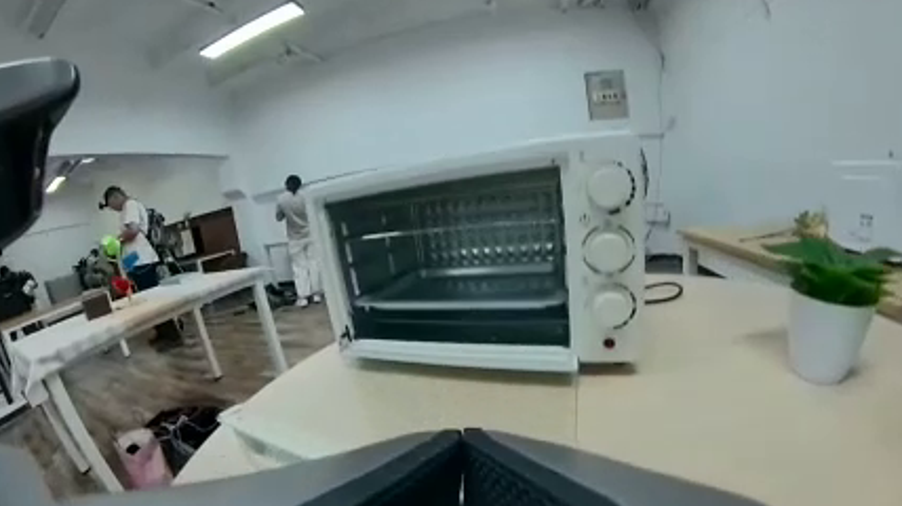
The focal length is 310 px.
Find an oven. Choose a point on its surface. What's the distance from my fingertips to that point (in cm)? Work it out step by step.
Where the fingertips would meet: at (442, 418), depth ≈ 10.7 cm
Oven: at (481, 260), depth ≈ 63.1 cm
Forward = object depth - fingertip depth = 63.1 - 10.7 = 52.4 cm
Right of the fingertips ≈ 4.6 cm
Down from the fingertips ≈ -7.1 cm
Total distance = sqrt(forward^2 + right^2 + down^2) = sqrt(52.4^2 + 4.6^2 + (-7.1)^2) = 53.1 cm
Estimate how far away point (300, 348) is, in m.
2.40
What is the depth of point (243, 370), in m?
2.07
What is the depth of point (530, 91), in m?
3.34
